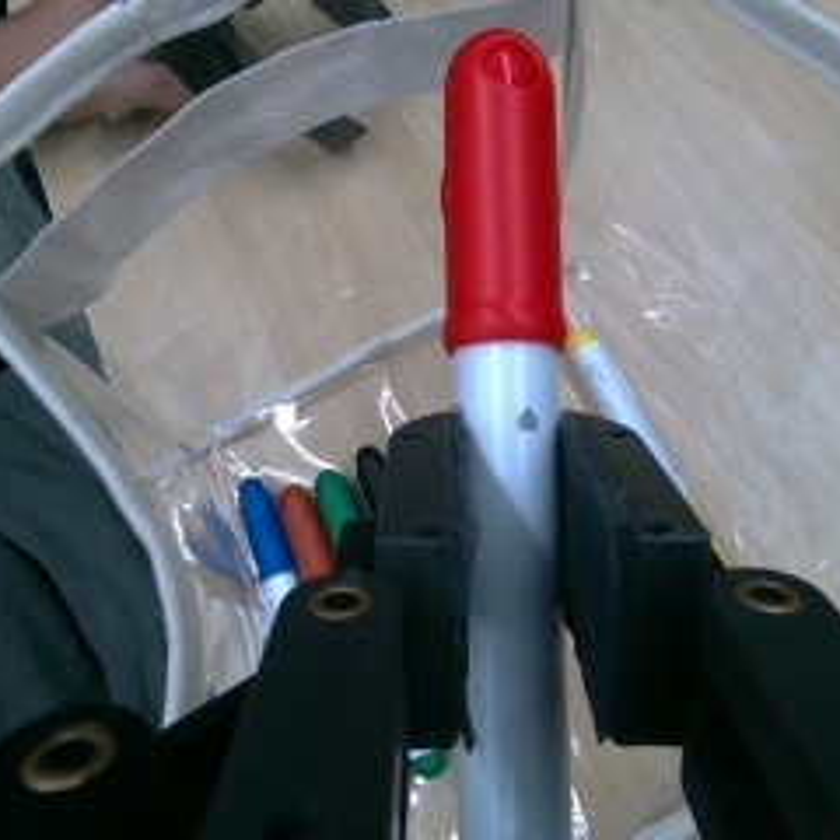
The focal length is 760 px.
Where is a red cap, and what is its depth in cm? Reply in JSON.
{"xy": [498, 190], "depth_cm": 11.6}
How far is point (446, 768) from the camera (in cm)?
30.6
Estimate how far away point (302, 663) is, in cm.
6.3
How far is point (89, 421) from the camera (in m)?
0.148
